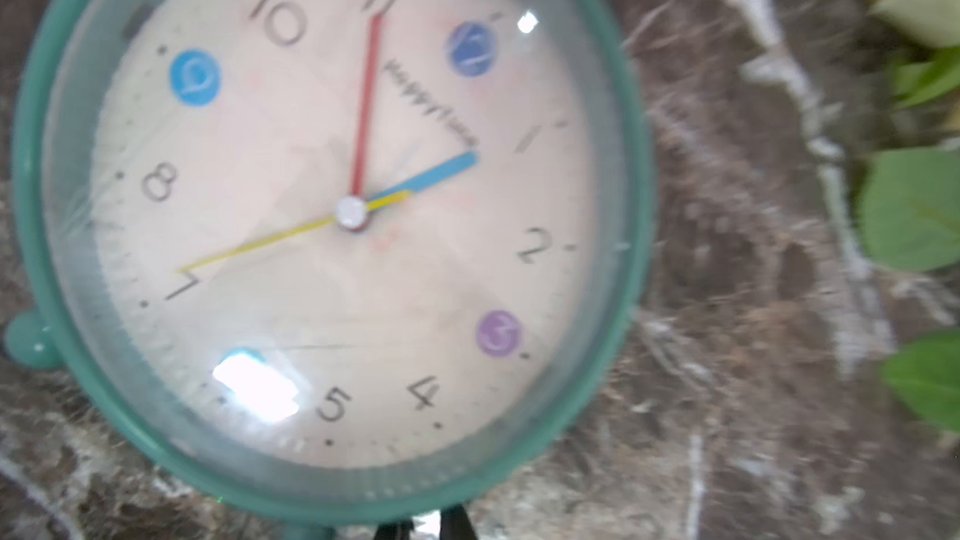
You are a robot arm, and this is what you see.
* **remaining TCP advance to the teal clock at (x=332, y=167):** 0.03 m
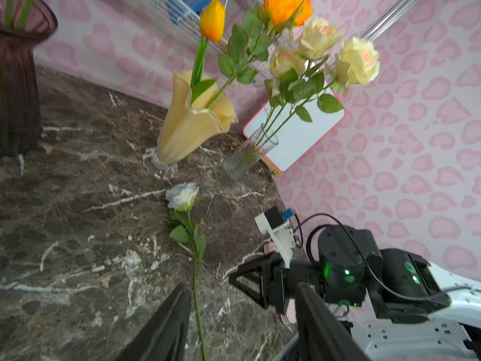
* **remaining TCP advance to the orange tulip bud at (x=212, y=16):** 0.28 m
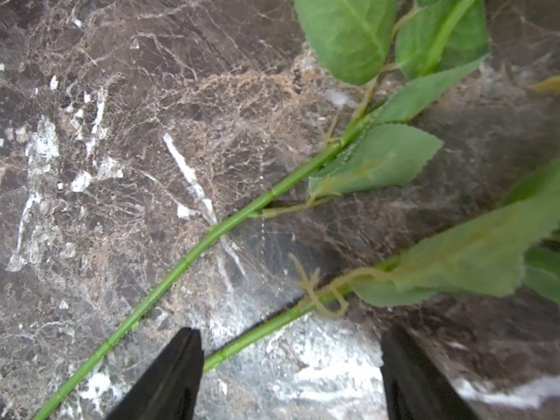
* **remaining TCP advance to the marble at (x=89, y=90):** 0.13 m
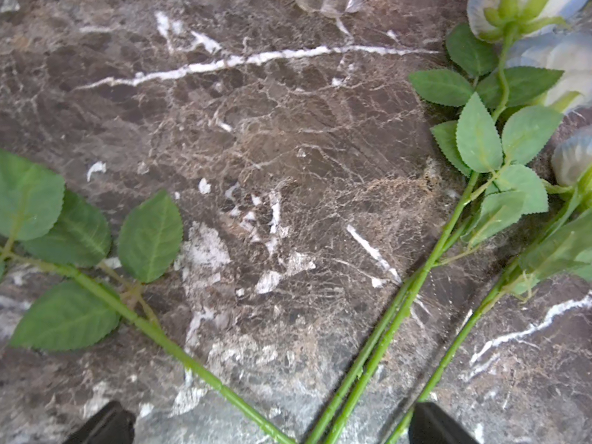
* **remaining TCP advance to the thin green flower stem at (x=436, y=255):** 0.13 m
